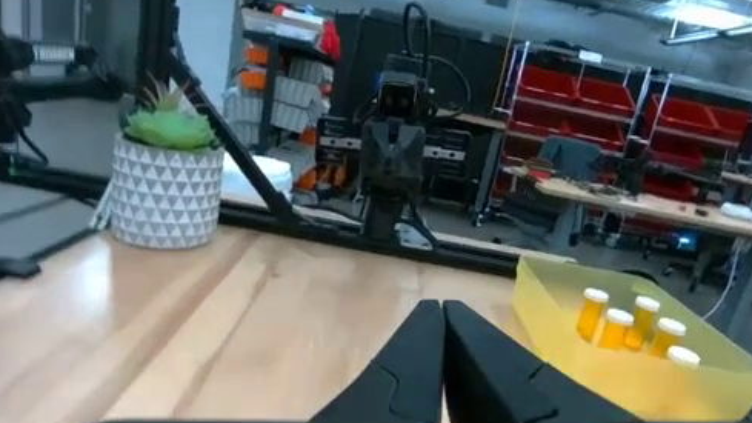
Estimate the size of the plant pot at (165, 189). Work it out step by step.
Actual span ≈ 12.1 cm
Edge pixels: (158, 248), (170, 150)
Span in the image = sqrt((170 - 158)^2 + (248 - 150)^2) = 99 px
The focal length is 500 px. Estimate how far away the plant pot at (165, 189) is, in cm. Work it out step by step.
Distance = focal length * actual span / span in the image = 500 * 12.1 / 99 = 61.1 cm
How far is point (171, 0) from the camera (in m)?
0.669
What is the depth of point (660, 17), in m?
4.878
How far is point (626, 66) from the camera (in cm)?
453.6
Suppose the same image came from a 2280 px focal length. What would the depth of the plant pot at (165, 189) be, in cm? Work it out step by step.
Distance = focal length * actual span / span in the image = 2280 * 12.1 / 99 = 278.7 cm
